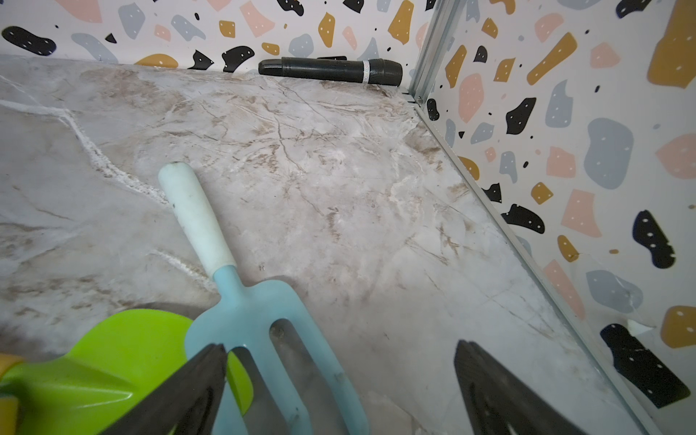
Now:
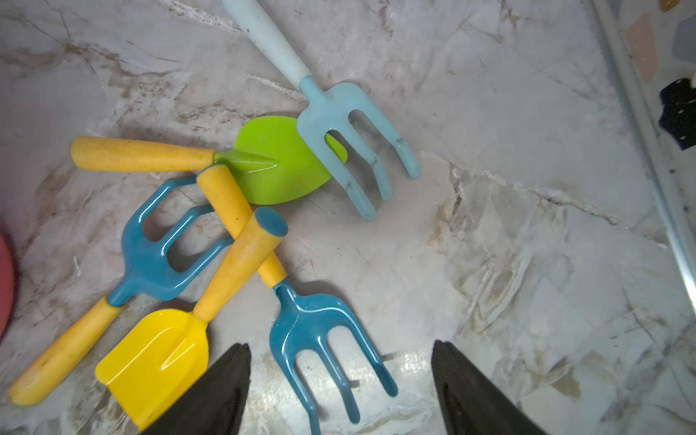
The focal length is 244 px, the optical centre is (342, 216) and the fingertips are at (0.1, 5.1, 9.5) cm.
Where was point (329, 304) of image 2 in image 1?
out of view
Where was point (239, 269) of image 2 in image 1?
out of view
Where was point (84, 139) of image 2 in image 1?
out of view
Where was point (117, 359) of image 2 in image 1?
out of view
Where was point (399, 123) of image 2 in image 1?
[341, 343]
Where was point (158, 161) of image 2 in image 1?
out of view
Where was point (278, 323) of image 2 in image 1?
out of view
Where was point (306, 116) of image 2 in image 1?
[207, 320]
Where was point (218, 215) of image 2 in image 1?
out of view
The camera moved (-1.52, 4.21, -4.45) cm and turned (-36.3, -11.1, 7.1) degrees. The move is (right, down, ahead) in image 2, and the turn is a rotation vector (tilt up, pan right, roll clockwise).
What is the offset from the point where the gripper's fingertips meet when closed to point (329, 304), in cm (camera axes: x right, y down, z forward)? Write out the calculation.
Same point in image 1: out of view, so can't triangulate
Depth: about 19.4 cm
Right of the camera: about -1.0 cm
Down from the camera: about 6.6 cm
Offset = (right, down, depth) - fingertips = (-1.0, 6.6, 19.4) - (0.1, 5.1, 9.5) = (-1.1, 1.5, 9.9) cm
Would the fingertips close on that exact spot? no
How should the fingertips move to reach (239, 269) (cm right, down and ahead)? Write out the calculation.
Same point in image 1: out of view, so can't triangulate
Depth: about 16.7 cm
Right of the camera: about -7.0 cm
Down from the camera: about 3.4 cm
Offset = (right, down, depth) - fingertips = (-7.0, 3.4, 16.7) - (0.1, 5.1, 9.5) = (-7.1, -1.7, 7.2) cm
Would the fingertips close on that exact spot? no
